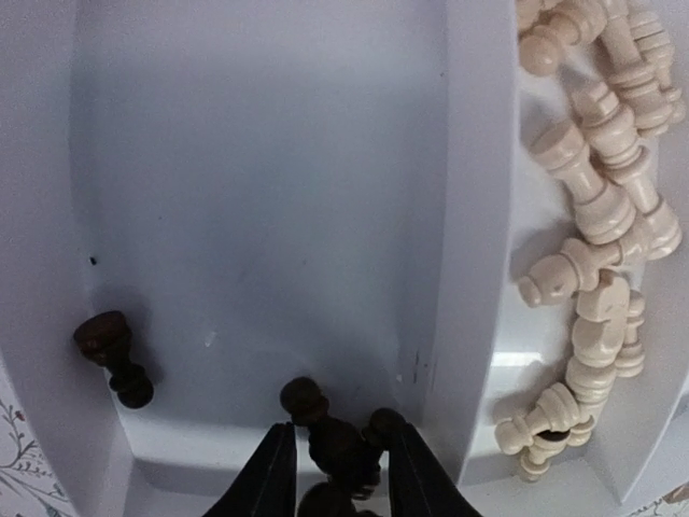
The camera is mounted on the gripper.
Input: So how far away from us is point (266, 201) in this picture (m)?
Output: Approximately 0.084 m
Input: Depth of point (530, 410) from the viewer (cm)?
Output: Approximately 10.3 cm
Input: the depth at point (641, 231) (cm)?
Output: Approximately 7.7 cm
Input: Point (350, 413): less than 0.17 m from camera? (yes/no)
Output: Yes
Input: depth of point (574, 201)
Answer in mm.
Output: Approximately 84 mm
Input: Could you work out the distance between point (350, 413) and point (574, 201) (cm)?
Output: Approximately 8.6 cm
